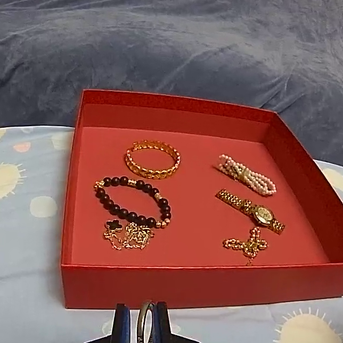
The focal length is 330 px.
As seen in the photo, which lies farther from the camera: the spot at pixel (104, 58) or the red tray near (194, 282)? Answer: the spot at pixel (104, 58)
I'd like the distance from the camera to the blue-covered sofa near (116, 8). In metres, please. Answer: 0.95 m
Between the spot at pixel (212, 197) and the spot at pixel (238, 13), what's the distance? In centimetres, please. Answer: 98 cm
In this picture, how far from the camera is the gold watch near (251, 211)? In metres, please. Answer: 0.31 m
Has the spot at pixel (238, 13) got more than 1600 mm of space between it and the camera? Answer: nope
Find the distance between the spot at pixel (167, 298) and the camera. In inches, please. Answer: 8 in
